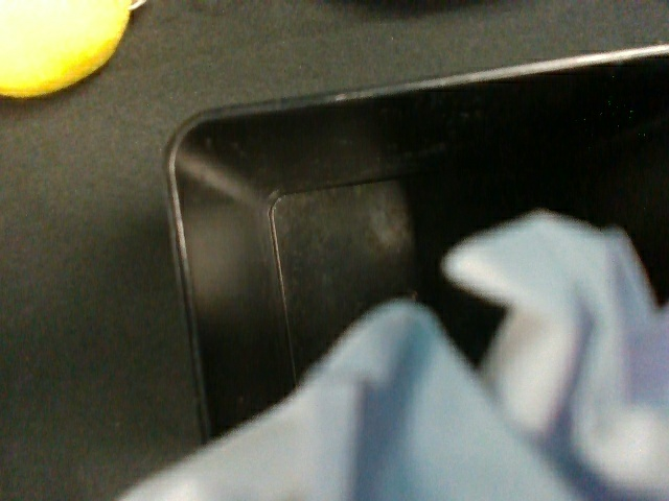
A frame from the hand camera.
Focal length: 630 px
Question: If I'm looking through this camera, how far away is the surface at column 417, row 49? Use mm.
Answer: 235mm

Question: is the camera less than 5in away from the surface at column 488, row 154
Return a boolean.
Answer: False

